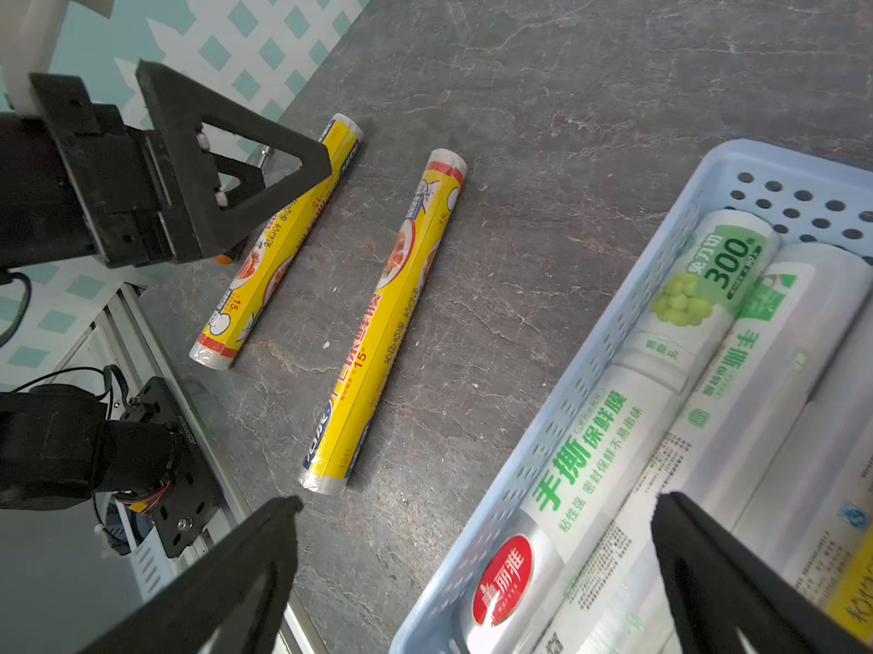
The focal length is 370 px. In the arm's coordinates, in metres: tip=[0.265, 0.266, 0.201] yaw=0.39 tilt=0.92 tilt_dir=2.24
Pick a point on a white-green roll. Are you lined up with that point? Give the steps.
White-green roll: at (591, 453)
Going straight down, the gripper lands at: (554, 505)
Gap right in the image ≈ 0.024 m
Gap up in the image ≈ 0.027 m
Image right, in the arm's axes = (cos(yaw), sin(yaw)) = (cos(0.39), sin(0.39)) = (0.925, 0.380)
Image up, in the arm's axes = (-sin(yaw), cos(yaw)) = (-0.380, 0.925)
Move = gap right × image right + gap up × image up = 0.024 × (0.925, 0.380) + 0.027 × (-0.380, 0.925) = (0.012, 0.034) m
Target = tip + move = (0.265, 0.266) + (0.012, 0.034) = (0.277, 0.300) m
Length of the move = √(0.012² + 0.034²) = 0.036 m
Lined up (within 0.02 m)? 0.036 ≥ 0.02, so no
